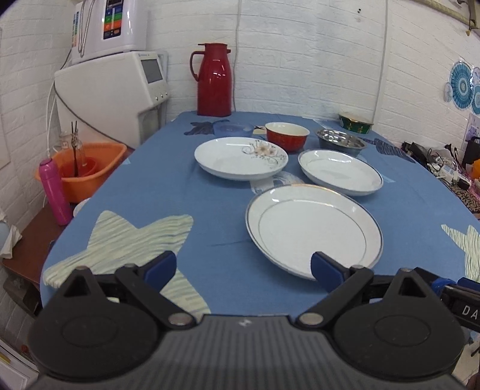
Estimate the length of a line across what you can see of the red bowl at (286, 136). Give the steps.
Actual size ≈ 10.1 cm
Opposite edges: (265, 126), (304, 143)
Size in pixels = √((304 − 265)² + (143 − 126)²) = 43 px
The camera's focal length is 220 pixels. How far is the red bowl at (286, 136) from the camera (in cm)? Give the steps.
Distance = focal length × actual size / size in pixels = 220 × 10.1 / 43 = 51.7 cm
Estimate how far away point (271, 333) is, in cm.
5.3
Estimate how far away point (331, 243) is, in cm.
26.7
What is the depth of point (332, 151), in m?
0.481
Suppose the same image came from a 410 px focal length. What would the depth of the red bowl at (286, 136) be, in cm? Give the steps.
Distance = focal length × actual size / size in pixels = 410 × 10.1 / 43 = 96.3 cm
